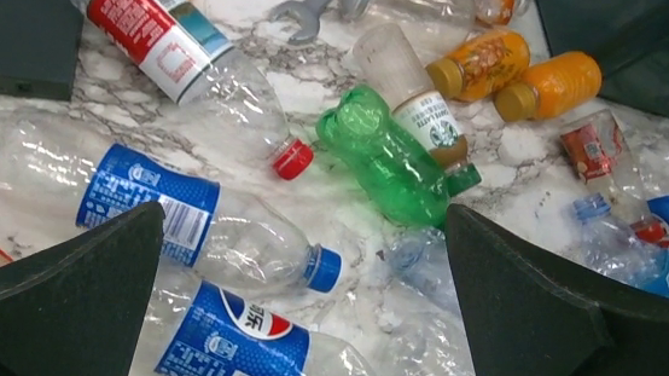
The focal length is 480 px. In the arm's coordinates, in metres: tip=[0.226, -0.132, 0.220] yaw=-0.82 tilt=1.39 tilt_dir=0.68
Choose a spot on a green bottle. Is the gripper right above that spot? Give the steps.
Green bottle: at (395, 169)
Where the gripper would land: (212, 305)
Error right in the picture: about 0.135 m
Error up in the picture: about 0.118 m
Picture right, in the arm's axes = (cos(yaw), sin(yaw)) = (cos(-0.82), sin(-0.82)) = (0.682, -0.731)
Picture up, in the arm's axes = (-sin(yaw), cos(yaw)) = (0.731, 0.682)
Move = error right * picture right + error up * picture up = 0.135 * (0.682, -0.731) + 0.118 * (0.731, 0.682) = (0.178, -0.018) m
Target = tip + move = (0.226, -0.132) + (0.178, -0.018) = (0.404, -0.150) m
Distance to move = sqrt(0.178^2 + (-0.018)^2) = 0.179 m
Lined up (within 0.02 m)? 0.179 >= 0.02, so no
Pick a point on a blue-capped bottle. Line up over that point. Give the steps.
Blue-capped bottle: at (48, 166)
Where the gripper would land: (212, 305)
Error right in the picture: about -0.102 m
Error up in the picture: about 0.069 m
Picture right, in the arm's axes = (cos(yaw), sin(yaw)) = (cos(-0.82), sin(-0.82)) = (0.682, -0.731)
Picture up, in the arm's axes = (-sin(yaw), cos(yaw)) = (0.731, 0.682)
Move = error right * picture right + error up * picture up = -0.102 * (0.682, -0.731) + 0.069 * (0.731, 0.682) = (-0.019, 0.122) m
Target = tip + move = (0.226, -0.132) + (-0.019, 0.122) = (0.207, -0.010) m
Distance to move = sqrt((-0.019)^2 + 0.122^2) = 0.123 m
Already lined up (within 0.02 m)? 0.123 >= 0.02, so no
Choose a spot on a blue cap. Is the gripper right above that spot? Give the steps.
Blue cap: at (325, 262)
Where the gripper would land: (212, 305)
Error right in the picture: about 0.077 m
Error up in the picture: about 0.038 m
Picture right, in the arm's axes = (cos(yaw), sin(yaw)) = (cos(-0.82), sin(-0.82)) = (0.682, -0.731)
Picture up, in the arm's axes = (-sin(yaw), cos(yaw)) = (0.731, 0.682)
Move = error right * picture right + error up * picture up = 0.077 * (0.682, -0.731) + 0.038 * (0.731, 0.682) = (0.080, -0.030) m
Target = tip + move = (0.226, -0.132) + (0.080, -0.030) = (0.306, -0.162) m
Distance to move = sqrt(0.080^2 + (-0.030)^2) = 0.085 m
Lined up (within 0.02 m)? 0.085 >= 0.02, so no
